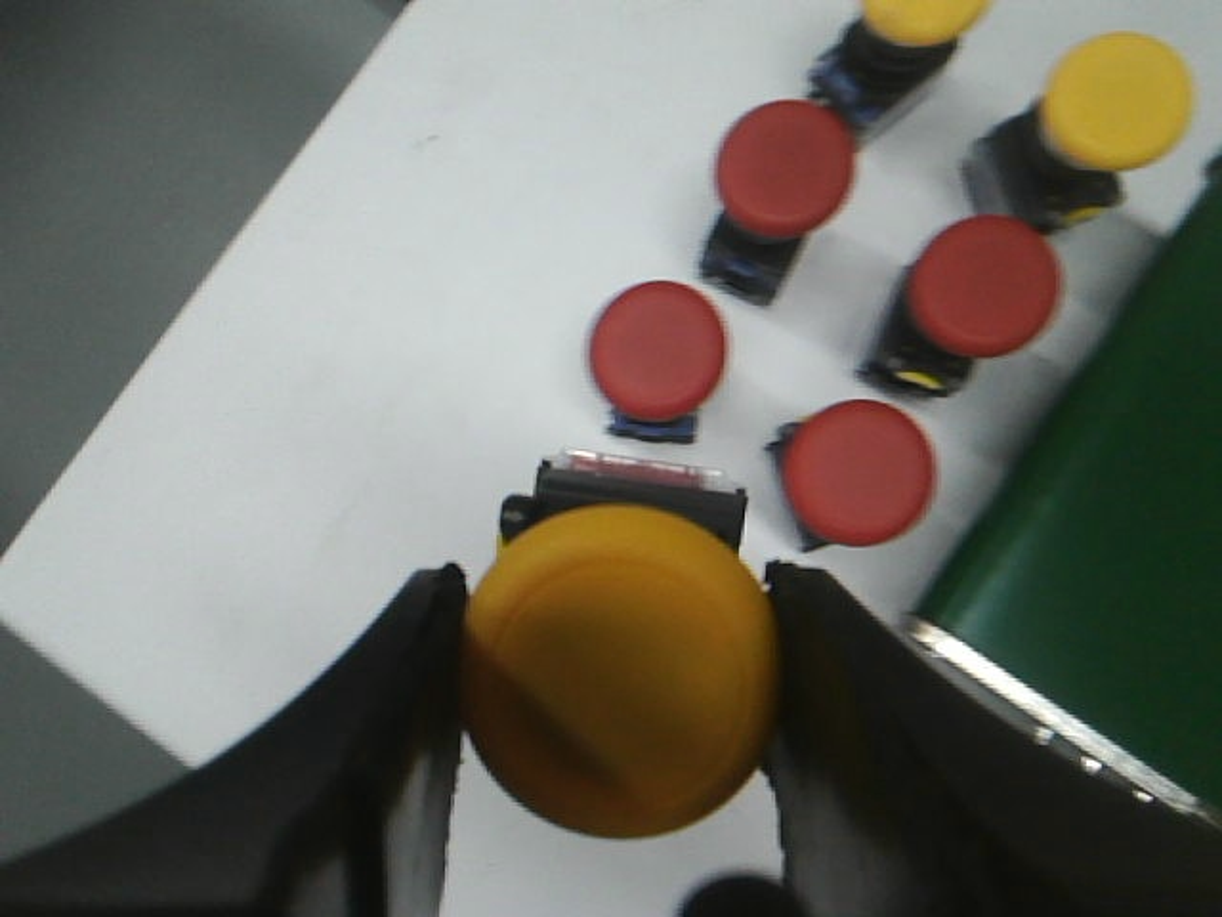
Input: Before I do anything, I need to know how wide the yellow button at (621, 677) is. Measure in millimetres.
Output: approximately 37 mm
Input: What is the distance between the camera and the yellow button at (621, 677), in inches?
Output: approximately 4.2 in
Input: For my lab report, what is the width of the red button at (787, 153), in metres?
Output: approximately 0.036 m
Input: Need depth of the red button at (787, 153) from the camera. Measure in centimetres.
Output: approximately 25.2 cm
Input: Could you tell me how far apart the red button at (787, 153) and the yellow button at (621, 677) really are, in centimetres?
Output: approximately 18.2 cm
